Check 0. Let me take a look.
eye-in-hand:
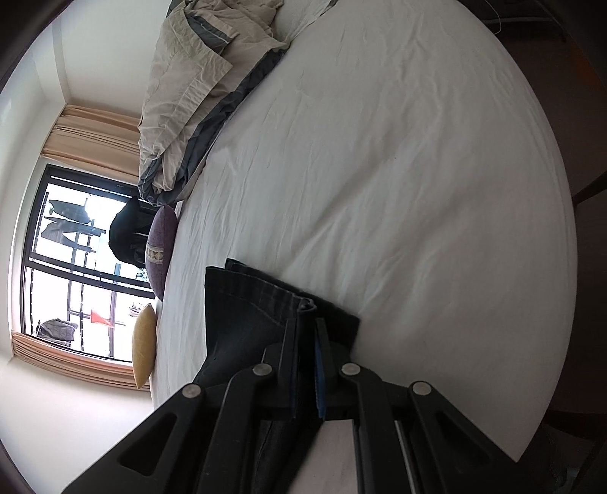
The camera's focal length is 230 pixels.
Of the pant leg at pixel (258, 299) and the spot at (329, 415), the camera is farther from the pant leg at pixel (258, 299).
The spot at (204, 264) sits 370 mm from the camera.
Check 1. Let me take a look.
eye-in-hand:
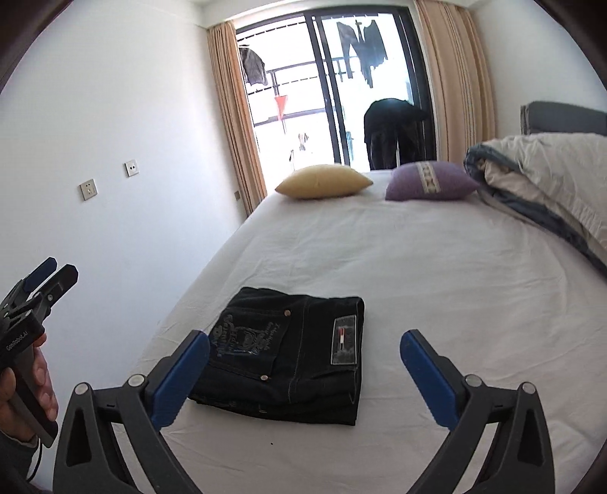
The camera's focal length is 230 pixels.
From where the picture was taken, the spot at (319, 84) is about 1912 mm away.
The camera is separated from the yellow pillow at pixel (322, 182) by 970 mm.
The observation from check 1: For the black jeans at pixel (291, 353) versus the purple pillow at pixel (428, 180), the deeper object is the purple pillow.
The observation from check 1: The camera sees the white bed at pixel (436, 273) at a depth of 457 mm.
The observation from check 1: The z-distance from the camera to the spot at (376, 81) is 2218 mm.
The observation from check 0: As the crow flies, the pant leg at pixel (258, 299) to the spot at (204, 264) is 233 mm.
